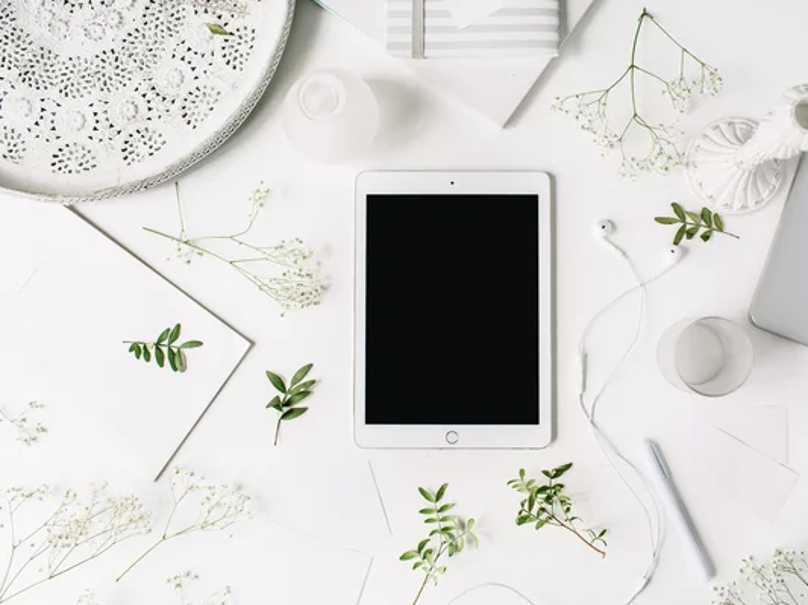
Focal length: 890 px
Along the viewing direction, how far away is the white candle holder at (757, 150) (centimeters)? 70.3 cm.
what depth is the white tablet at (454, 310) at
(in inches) 30.0 in.
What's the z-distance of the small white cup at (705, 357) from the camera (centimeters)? 75.6 cm.
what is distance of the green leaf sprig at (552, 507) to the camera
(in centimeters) 76.2 cm.
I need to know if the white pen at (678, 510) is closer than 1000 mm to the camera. Yes.
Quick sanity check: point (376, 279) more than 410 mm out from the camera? Yes.
